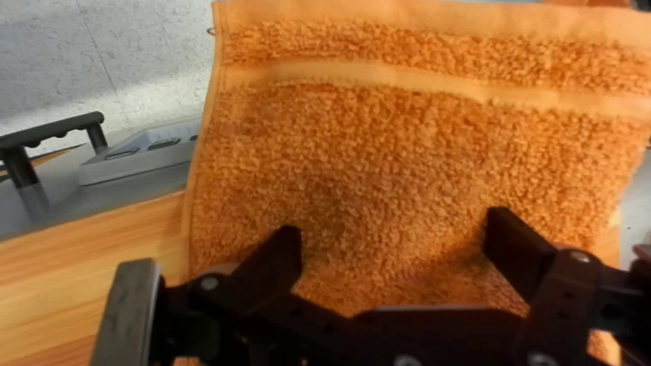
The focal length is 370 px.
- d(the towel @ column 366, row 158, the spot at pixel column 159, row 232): 8.1 cm
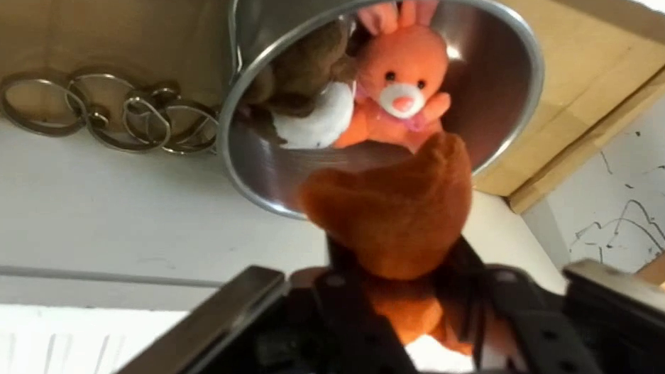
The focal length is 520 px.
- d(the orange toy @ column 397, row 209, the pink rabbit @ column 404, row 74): 8.4 cm
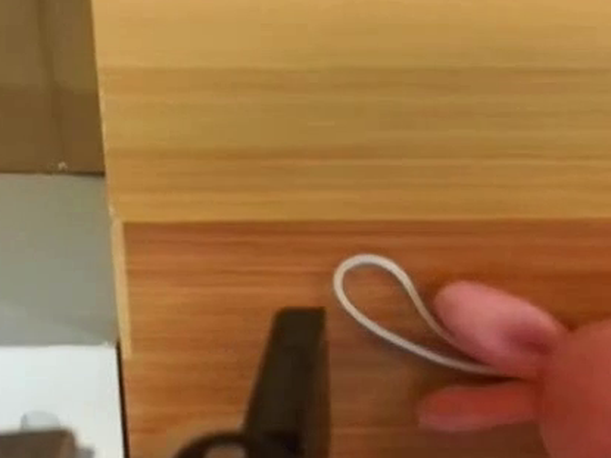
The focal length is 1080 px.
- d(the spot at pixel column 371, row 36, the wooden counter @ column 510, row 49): 2.6 cm
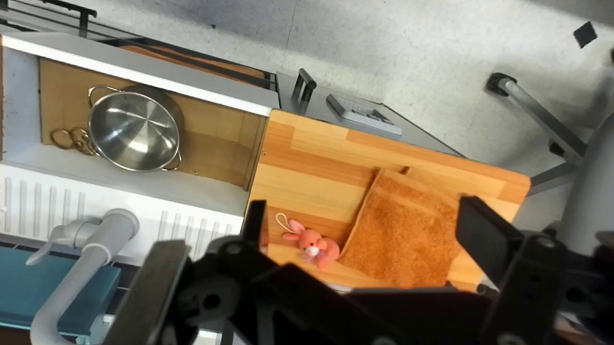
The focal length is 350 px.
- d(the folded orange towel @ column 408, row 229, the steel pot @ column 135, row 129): 41.5 cm
